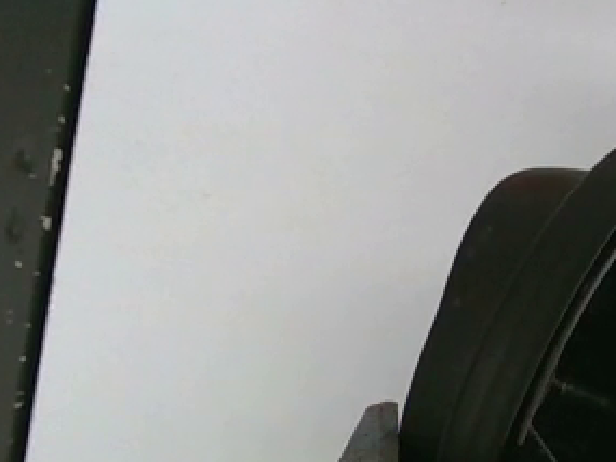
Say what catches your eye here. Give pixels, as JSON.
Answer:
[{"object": "lid", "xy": [573, 352]}]

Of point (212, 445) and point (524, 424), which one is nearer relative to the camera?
point (524, 424)

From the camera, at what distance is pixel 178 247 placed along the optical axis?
1.269ft

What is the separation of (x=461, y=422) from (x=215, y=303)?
0.290 metres

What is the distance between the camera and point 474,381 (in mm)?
100

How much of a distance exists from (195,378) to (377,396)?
0.080 metres

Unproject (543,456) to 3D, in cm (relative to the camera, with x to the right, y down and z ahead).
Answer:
(3.3, 3.2, 11.3)

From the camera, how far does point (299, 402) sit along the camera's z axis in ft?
1.240

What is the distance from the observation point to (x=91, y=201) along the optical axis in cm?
39.0

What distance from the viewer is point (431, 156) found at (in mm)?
388

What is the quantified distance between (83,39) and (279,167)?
0.098m

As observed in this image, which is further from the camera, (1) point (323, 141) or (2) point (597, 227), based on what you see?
(1) point (323, 141)

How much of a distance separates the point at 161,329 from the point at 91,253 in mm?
43

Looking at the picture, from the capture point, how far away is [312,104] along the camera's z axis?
1.284ft

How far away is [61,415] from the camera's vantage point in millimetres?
381

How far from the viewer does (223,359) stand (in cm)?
38.1

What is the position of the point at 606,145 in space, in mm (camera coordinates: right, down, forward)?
(139, -41, 386)
